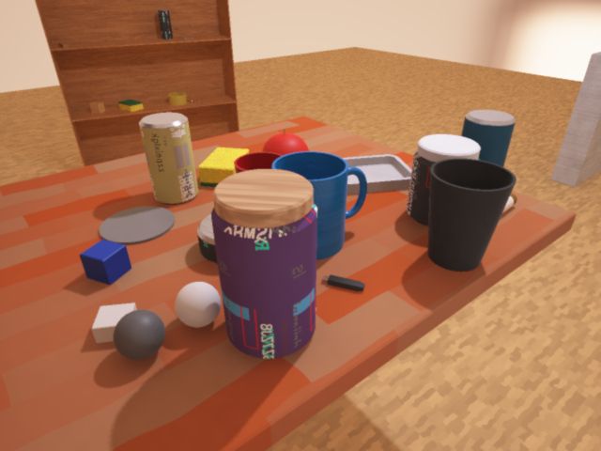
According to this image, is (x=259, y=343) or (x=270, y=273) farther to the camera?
(x=259, y=343)

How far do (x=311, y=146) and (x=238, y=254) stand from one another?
557mm

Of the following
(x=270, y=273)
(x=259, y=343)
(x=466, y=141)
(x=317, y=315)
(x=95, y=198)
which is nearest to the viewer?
(x=270, y=273)

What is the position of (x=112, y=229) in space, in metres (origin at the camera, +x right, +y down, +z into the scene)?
(-0.250, 0.006, 0.550)

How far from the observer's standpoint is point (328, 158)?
510 mm

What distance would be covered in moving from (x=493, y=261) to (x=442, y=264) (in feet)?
0.215

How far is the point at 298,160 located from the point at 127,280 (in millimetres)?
244

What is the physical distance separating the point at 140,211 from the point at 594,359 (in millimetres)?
1219

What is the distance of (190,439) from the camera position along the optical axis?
0.303 m

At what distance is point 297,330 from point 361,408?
753 mm

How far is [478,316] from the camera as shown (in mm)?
1271

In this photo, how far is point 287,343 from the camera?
1.163ft

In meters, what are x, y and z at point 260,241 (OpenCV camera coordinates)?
(-0.029, 0.011, 0.297)

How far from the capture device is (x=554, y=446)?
36.06 inches

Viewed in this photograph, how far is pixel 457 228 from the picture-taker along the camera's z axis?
1.441ft

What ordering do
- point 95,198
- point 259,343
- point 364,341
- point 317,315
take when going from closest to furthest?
point 259,343, point 364,341, point 317,315, point 95,198

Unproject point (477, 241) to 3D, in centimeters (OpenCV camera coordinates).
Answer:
(19.0, 1.7, 44.5)

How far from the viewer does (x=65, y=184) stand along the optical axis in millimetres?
682

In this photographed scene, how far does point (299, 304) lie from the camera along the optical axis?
1.117 ft

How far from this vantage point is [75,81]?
6.740 feet

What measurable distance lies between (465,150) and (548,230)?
16.5cm

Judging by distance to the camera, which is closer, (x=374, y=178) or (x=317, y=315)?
(x=317, y=315)
